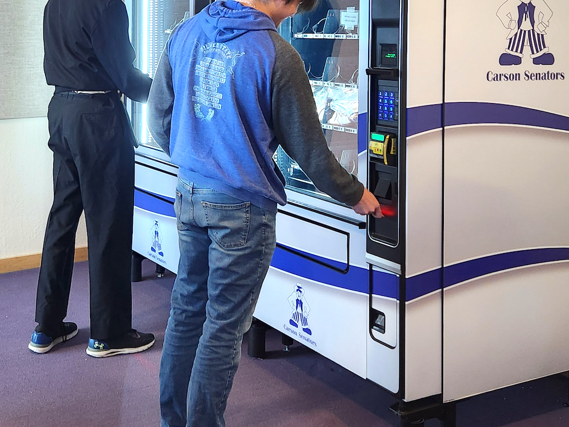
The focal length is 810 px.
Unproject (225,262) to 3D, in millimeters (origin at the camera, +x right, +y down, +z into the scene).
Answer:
(-160, 131, 2196)

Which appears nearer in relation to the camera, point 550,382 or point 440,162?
point 440,162

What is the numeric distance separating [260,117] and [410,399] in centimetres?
104

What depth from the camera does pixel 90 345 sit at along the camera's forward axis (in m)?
3.41

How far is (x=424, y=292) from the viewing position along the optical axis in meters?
2.51

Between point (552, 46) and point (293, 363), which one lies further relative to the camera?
point (293, 363)

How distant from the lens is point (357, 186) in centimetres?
228

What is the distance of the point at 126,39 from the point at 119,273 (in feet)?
3.11

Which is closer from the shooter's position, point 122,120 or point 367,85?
point 367,85

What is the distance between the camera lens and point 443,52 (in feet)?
7.94

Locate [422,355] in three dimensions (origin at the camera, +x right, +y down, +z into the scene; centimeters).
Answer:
(43, 44, 254)

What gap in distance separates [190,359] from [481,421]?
1077 mm

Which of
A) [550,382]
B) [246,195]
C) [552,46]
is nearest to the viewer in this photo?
[246,195]

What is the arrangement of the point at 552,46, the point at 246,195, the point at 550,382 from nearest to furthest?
the point at 246,195 → the point at 552,46 → the point at 550,382

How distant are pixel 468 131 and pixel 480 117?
2.6 inches

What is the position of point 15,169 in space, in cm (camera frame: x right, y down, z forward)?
(-149, -25, 452)

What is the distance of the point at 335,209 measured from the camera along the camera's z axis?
2.76 metres

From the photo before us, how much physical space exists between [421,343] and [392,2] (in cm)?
104

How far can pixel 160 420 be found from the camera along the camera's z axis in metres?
2.77

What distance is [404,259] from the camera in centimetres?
246

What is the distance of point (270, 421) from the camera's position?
111 inches

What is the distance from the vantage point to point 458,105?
247 centimetres

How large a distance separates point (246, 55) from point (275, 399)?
55.9 inches
